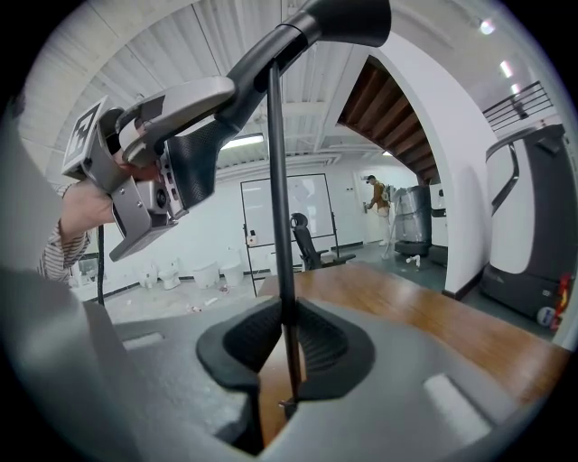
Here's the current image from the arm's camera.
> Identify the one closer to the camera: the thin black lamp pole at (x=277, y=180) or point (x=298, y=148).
the thin black lamp pole at (x=277, y=180)
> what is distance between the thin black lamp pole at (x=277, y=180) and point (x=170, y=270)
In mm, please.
roughly 4100 mm
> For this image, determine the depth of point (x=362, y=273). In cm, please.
roughly 60.1 cm
